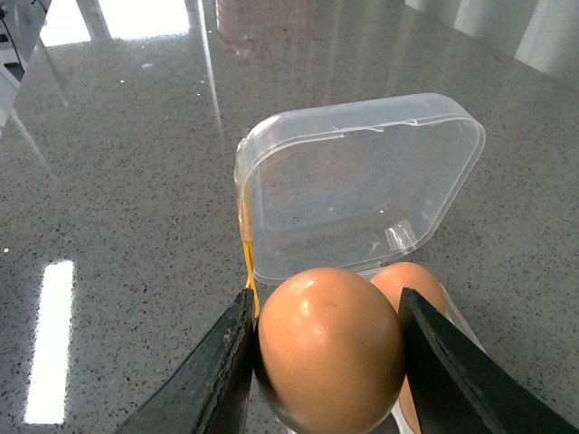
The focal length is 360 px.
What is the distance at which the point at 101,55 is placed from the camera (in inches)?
21.55

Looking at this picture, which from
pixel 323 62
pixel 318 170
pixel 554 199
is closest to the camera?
pixel 318 170

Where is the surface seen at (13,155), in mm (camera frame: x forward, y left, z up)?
(359, 279, 67)

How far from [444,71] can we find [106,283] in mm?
496

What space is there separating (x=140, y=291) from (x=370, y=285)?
7.66 inches

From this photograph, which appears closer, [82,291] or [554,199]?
[82,291]

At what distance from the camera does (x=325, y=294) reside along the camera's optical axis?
8.9cm

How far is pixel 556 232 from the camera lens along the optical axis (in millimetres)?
283

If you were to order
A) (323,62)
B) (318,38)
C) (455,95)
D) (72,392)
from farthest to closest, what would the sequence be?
(318,38) > (323,62) > (455,95) > (72,392)

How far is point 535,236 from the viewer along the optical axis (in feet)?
0.920

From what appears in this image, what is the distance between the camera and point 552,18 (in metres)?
0.479

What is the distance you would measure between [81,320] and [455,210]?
0.291 m

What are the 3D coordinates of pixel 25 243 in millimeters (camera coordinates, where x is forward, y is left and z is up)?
(274, 204, -17)

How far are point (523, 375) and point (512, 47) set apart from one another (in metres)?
0.529

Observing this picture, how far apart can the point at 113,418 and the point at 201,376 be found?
162 mm

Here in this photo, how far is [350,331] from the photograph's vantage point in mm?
84

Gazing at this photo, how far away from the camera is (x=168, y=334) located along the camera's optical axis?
22.1cm

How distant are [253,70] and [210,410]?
50.4 centimetres

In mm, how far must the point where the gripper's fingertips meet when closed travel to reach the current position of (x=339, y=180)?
84

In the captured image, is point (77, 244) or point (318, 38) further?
point (318, 38)

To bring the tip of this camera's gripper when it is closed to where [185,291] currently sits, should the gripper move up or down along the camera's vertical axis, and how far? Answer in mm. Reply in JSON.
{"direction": "down", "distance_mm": 25}

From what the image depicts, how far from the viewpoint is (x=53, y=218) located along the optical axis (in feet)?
0.965

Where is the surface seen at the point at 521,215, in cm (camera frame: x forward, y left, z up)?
(29.7, -19.2, 0.5)

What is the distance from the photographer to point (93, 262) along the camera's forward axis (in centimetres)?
26.1

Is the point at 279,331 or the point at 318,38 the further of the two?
the point at 318,38

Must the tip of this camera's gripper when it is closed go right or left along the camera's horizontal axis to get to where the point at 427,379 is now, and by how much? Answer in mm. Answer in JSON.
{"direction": "right", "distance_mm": 22}

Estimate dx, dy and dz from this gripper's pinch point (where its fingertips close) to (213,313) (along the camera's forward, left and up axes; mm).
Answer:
(131, 57, -37)
